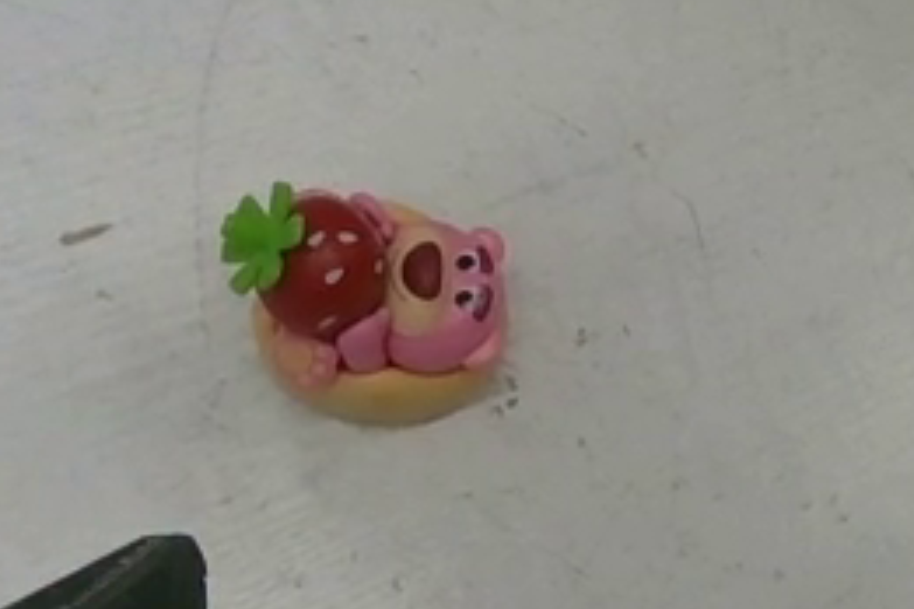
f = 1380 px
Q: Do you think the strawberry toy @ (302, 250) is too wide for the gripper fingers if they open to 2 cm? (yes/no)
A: yes
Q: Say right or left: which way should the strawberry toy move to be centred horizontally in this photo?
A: right
